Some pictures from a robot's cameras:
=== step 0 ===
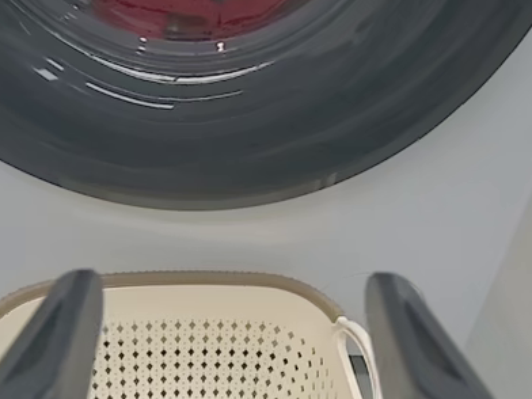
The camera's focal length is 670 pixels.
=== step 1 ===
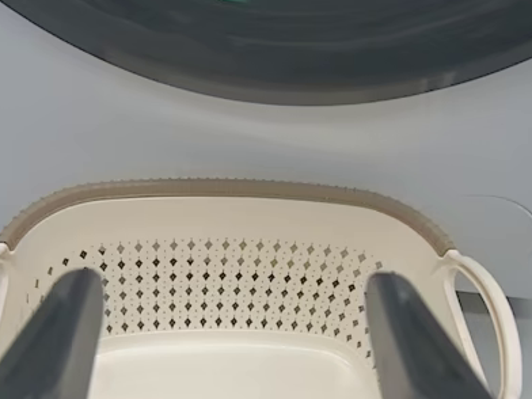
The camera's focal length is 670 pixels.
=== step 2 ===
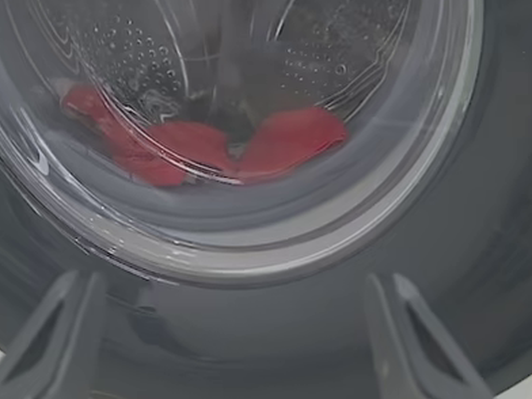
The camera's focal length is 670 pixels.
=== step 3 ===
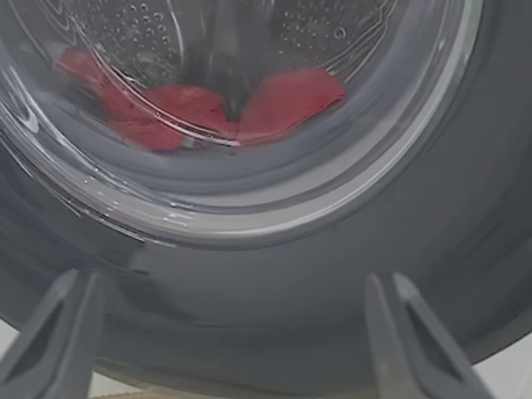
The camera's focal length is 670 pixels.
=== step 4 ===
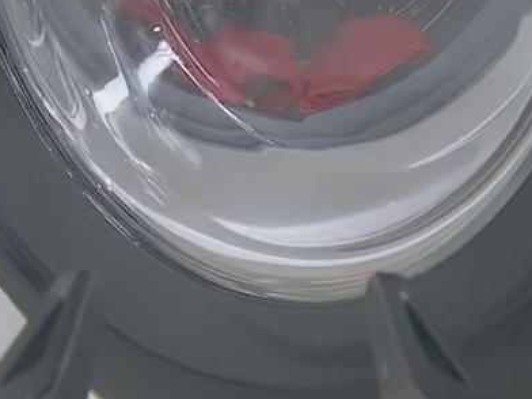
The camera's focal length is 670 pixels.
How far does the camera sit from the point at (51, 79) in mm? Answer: That's 404mm.
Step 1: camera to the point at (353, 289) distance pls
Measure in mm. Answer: Its depth is about 489mm.
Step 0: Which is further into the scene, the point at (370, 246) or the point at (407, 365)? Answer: It would be the point at (370, 246).
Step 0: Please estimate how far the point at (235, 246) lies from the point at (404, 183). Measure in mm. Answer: ~146mm
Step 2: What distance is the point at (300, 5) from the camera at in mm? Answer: It's roughly 430mm from the lens.
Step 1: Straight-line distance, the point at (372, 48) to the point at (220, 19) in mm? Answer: I'd say 79mm.
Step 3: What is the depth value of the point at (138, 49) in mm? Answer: That's 461mm.
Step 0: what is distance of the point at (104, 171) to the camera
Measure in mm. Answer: Approximately 455mm.
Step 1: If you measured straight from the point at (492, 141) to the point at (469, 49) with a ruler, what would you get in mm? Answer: 111mm
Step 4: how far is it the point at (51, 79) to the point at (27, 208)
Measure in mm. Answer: ~81mm
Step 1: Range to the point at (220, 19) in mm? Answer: The depth is 341mm.
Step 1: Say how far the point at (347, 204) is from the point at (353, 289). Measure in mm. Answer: That's roughly 80mm.
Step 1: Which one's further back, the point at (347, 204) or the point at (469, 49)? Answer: The point at (347, 204) is farther.
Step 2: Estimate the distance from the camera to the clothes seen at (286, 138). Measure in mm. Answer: Looks like 470mm.
